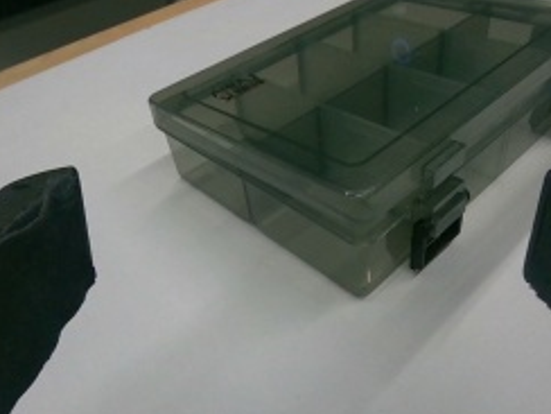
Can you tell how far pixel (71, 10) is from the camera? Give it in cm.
Approximately 166.9 cm.
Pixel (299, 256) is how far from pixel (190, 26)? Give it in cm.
Approximately 31.0 cm.
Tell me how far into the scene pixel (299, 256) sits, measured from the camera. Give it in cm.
Approximately 20.5 cm.
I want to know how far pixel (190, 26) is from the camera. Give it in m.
Approximately 0.440 m.
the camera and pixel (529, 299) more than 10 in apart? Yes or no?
No.
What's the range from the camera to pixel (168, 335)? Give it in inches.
Approximately 7.2 in.
